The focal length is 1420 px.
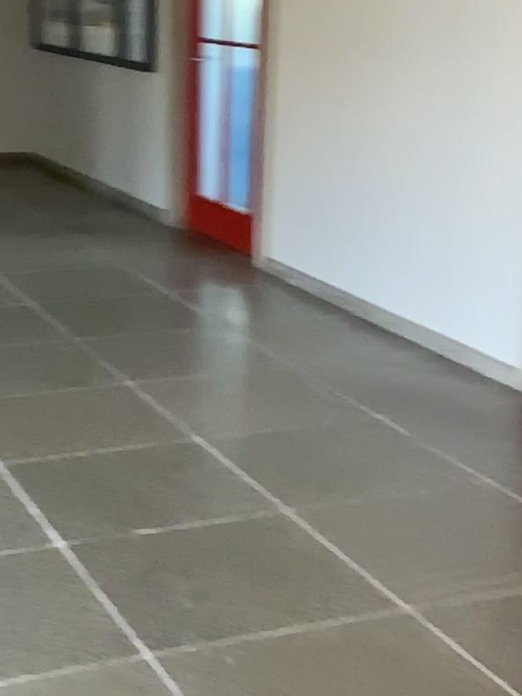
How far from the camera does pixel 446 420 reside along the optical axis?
16.0ft

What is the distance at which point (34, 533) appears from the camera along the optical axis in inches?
152

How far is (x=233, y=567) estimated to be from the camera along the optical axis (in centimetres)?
371

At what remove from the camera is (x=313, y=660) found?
3.24 meters

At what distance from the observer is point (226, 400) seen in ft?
16.4
